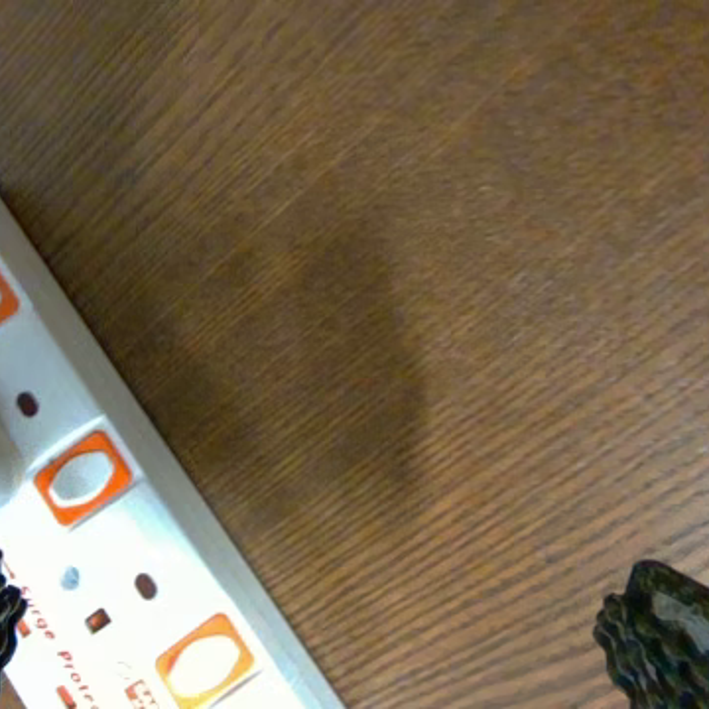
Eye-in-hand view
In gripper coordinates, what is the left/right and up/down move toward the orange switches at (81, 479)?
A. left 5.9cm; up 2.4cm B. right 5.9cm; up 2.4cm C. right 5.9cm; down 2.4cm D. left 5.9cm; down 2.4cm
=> D.
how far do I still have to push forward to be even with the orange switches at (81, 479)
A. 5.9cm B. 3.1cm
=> A.
